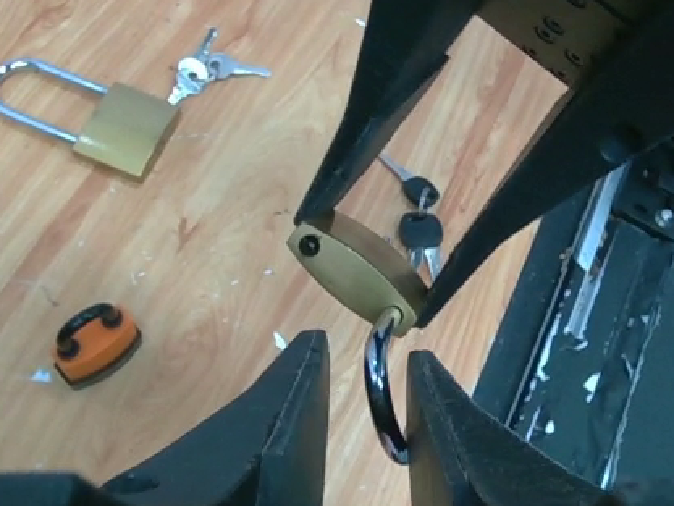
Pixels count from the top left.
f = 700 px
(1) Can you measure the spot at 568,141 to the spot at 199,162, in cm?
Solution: 34.3 centimeters
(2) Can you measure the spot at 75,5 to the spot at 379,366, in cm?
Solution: 42.6 centimeters
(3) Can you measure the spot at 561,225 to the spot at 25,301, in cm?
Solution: 35.3 centimeters
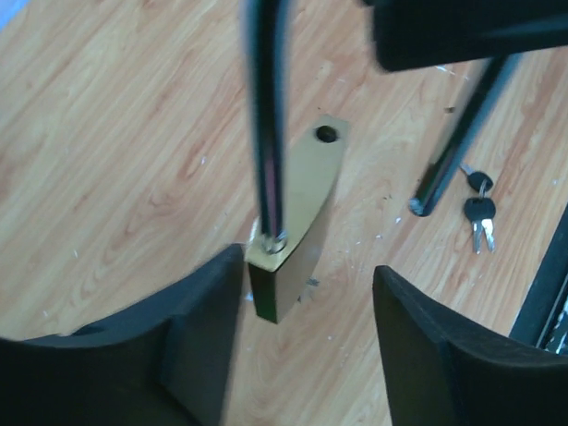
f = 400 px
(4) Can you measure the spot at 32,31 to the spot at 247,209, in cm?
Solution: 38.9 centimeters
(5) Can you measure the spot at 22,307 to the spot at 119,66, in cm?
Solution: 29.7 centimeters
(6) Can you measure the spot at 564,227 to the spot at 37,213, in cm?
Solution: 55.1 centimeters
